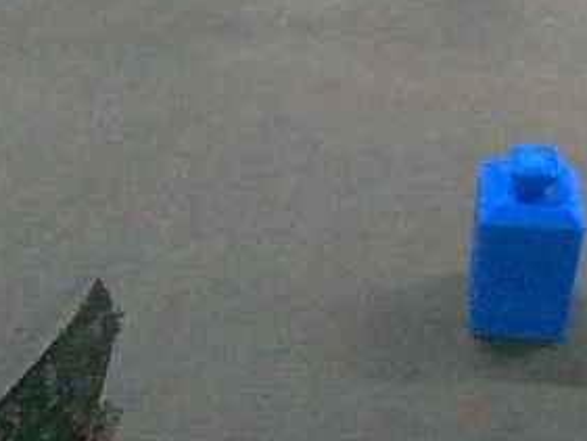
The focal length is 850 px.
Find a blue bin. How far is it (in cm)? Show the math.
Location: (527, 214)
Endpoints: (475, 238), (581, 247)
Span in the image = √((581 - 475)² + (247 - 238)²) = 106 px
Real span ≈ 4.6 cm
Distance = focal length · real span / span in the image = 850 · 4.6 / 106 = 36.9 cm
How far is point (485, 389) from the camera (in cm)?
37.2
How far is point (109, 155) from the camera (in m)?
0.518
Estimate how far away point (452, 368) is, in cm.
38.1
